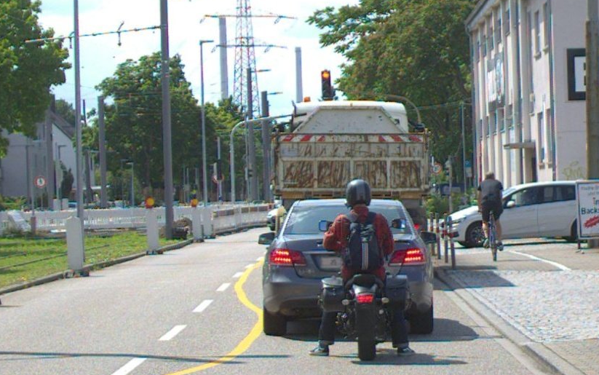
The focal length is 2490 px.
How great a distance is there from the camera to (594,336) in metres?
25.5

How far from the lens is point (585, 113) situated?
6757 centimetres

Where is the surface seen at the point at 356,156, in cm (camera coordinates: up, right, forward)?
(48, 90, 3970)

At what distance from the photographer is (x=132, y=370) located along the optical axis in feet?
71.5

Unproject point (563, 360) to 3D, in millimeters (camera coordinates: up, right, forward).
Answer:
(-1524, 2355, 22153)

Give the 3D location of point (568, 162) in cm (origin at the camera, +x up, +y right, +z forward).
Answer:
(73, 775, 7168)

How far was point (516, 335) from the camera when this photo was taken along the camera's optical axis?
26891 mm

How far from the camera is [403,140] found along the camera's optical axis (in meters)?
39.5

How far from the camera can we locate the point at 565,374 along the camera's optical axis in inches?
818

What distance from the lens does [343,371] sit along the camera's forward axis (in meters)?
21.4

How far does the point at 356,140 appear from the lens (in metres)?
39.7

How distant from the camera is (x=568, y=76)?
7077 cm
